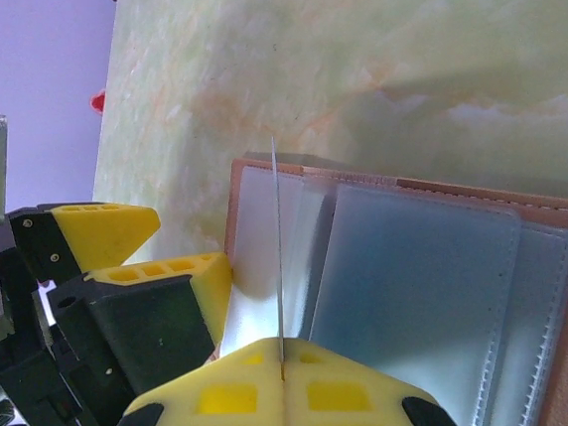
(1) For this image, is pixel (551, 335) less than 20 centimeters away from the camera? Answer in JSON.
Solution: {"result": true}
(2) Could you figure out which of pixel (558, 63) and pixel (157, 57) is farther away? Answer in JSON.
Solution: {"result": "pixel (157, 57)"}
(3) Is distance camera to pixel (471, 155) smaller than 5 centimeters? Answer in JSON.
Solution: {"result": false}
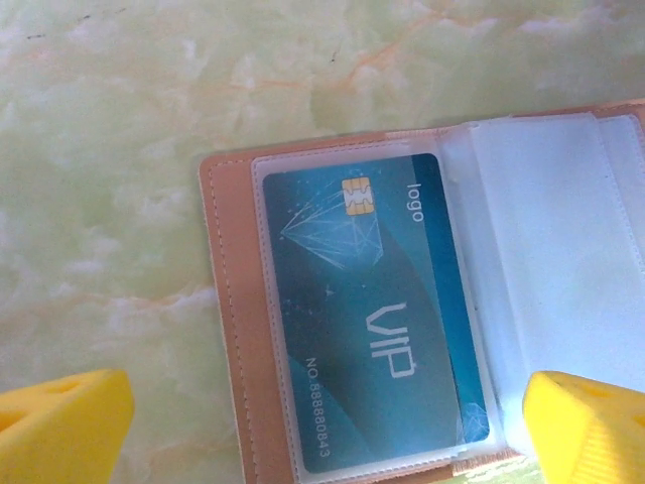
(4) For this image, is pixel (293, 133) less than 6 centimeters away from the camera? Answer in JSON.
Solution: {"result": false}
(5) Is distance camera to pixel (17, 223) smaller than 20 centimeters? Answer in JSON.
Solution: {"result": true}
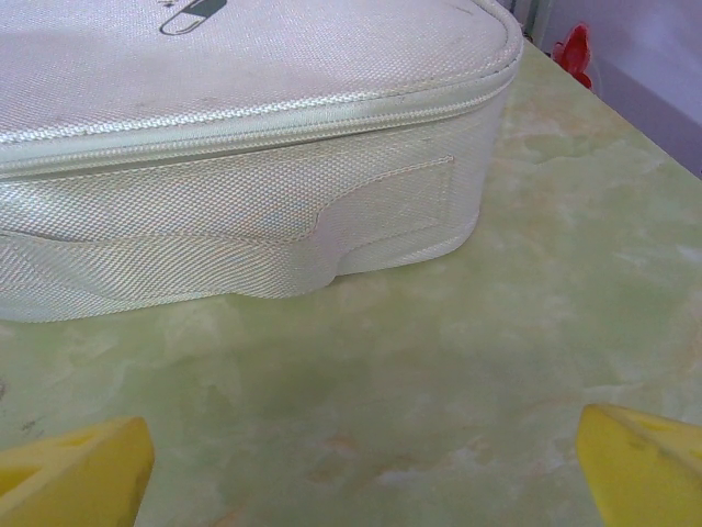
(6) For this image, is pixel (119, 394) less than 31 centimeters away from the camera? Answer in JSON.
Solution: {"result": true}
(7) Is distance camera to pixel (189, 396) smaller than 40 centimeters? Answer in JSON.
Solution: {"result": true}
